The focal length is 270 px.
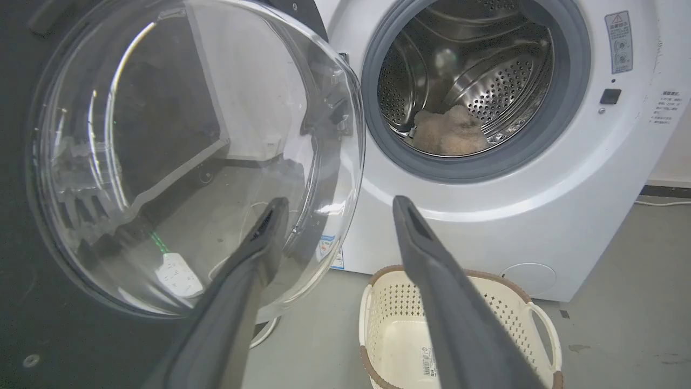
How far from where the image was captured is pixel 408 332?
57.5 centimetres

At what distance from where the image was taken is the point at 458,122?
0.58 m

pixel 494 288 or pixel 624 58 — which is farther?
pixel 494 288

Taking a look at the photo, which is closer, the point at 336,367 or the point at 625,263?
the point at 336,367

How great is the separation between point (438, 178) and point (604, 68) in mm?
288

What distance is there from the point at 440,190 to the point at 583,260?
0.32 metres

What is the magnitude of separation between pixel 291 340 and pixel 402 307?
10.22 inches

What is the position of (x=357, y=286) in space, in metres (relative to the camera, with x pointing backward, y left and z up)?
(-0.690, -0.035, -0.253)

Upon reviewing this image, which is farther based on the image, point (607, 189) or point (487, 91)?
point (487, 91)

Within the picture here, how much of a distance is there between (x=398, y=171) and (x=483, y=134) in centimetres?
22.3

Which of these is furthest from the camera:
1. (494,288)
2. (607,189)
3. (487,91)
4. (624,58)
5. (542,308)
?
(487,91)

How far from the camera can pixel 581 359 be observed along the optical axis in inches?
19.79

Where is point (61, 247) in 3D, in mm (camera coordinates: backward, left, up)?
(-152, 171, -35)

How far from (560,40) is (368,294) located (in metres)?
0.50

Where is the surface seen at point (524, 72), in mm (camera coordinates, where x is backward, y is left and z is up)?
(-626, -441, 285)

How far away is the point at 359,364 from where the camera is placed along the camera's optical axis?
21.09 inches

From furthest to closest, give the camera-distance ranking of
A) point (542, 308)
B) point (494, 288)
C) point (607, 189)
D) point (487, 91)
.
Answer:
1. point (487, 91)
2. point (542, 308)
3. point (494, 288)
4. point (607, 189)

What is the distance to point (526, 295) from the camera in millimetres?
464

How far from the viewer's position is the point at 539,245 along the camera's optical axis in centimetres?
51.1

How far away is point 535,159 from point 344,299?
1.683ft

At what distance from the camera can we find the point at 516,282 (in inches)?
22.78

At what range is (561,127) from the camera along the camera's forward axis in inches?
16.00

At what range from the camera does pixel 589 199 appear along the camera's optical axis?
43.6 centimetres
